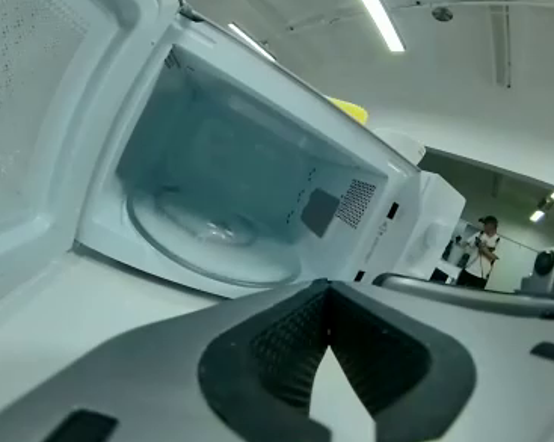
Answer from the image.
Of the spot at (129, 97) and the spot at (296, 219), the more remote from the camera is the spot at (296, 219).
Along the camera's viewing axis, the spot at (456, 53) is 196 centimeters out.
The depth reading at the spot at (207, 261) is 24 centimeters.
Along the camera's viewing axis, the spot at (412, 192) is 27 centimeters out.
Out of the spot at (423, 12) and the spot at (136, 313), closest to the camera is the spot at (136, 313).
